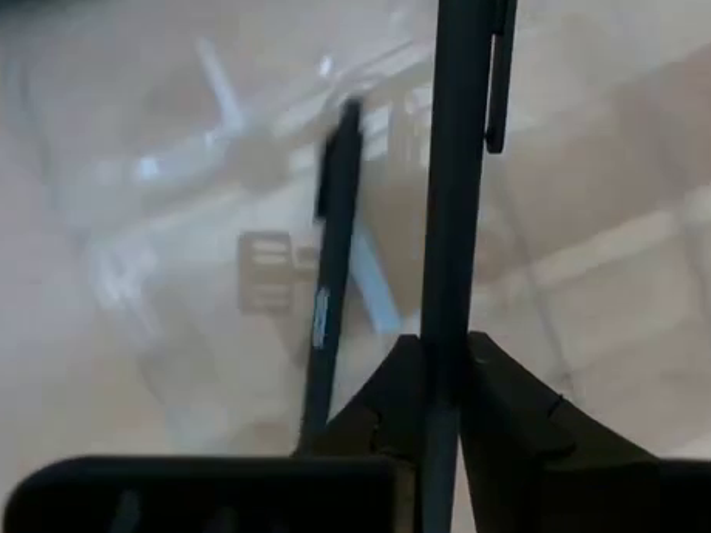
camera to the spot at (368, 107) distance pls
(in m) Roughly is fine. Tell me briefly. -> The depth at the spot at (368, 107) is 0.17m.
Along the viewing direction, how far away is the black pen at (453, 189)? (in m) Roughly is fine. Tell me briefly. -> The black pen at (453, 189) sits 0.09m from the camera.
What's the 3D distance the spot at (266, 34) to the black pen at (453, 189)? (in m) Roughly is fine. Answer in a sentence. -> The straight-line distance between the spot at (266, 34) and the black pen at (453, 189) is 0.11m.
